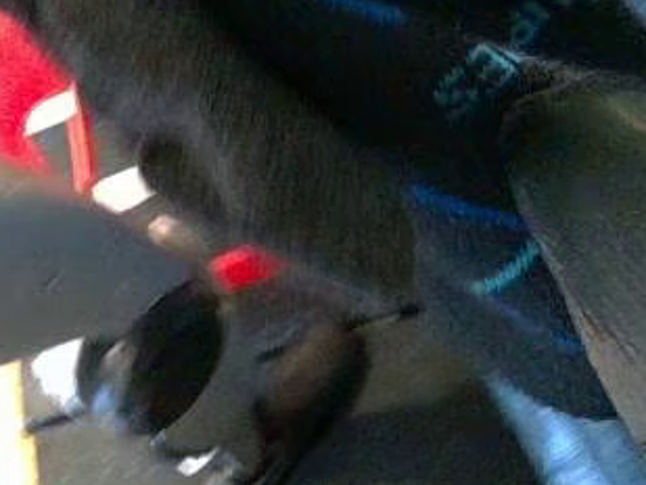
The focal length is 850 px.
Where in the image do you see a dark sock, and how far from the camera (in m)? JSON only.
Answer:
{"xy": [343, 55], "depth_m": 0.093}

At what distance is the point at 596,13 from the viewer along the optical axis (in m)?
0.10

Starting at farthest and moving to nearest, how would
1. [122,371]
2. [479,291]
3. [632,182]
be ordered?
1. [122,371]
2. [479,291]
3. [632,182]

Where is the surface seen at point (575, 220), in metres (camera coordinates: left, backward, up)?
(-0.025, -0.089, 0.002)

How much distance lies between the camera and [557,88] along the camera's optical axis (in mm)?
91

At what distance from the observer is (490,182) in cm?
10.4

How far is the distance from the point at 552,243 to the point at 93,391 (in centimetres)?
32.2

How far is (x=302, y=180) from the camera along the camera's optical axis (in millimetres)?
90

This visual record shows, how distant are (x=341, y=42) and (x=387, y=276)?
0.086 feet

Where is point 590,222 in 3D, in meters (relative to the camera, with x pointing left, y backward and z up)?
(-0.026, -0.087, 0.002)

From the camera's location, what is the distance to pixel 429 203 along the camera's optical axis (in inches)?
4.13

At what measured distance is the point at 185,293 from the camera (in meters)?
0.40

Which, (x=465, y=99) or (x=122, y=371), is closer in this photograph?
(x=465, y=99)

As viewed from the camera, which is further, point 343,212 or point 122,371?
point 122,371

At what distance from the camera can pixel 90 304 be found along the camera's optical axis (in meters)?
0.34

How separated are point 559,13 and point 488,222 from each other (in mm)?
26

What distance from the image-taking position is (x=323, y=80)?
0.09 m

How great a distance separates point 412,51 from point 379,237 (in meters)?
0.02
